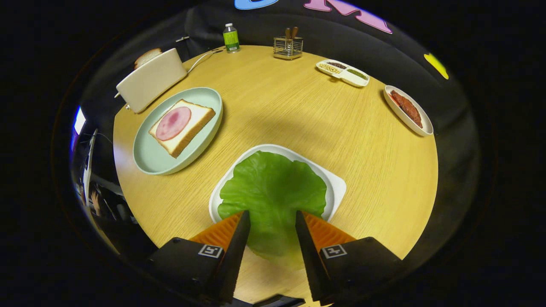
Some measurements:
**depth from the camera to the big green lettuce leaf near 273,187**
159 mm

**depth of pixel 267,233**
135 mm

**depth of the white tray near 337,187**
171 mm

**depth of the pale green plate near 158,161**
186 mm

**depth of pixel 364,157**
201 mm

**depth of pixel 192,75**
342 mm

